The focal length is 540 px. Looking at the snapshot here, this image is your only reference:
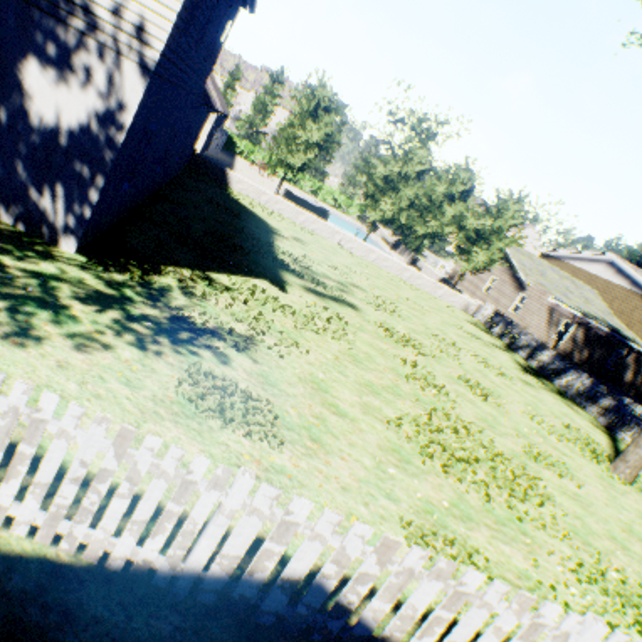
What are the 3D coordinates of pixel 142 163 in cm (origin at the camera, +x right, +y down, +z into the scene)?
(-429, -376, 1238)

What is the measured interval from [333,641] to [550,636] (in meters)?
1.91

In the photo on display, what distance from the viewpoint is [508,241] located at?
35.1m

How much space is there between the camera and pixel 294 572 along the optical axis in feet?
14.5

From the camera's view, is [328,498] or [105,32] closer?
[328,498]

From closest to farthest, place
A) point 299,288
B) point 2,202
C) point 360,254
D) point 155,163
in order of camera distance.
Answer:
point 2,202 < point 155,163 < point 299,288 < point 360,254

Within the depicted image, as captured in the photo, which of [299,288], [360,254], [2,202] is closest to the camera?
[2,202]

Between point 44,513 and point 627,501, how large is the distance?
14954mm

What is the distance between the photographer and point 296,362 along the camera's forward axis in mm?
10796

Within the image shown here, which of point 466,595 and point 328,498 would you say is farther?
point 328,498

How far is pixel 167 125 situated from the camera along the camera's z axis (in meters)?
13.4

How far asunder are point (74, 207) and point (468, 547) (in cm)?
841

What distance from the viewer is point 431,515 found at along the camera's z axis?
814 cm

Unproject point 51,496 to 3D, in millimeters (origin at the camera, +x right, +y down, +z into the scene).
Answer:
(-2358, 1529, 4538)

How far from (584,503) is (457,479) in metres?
4.54

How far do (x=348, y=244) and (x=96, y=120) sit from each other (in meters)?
24.7

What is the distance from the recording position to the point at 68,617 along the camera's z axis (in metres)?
3.73

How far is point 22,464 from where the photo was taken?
12.4 ft

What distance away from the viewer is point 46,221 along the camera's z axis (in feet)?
30.3

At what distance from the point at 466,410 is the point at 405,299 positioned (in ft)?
41.8

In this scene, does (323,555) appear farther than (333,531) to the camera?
Yes

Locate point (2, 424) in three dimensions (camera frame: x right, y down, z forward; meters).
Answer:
(-2.26, 0.73, 3.64)

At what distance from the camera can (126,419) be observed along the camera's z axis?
20.0ft
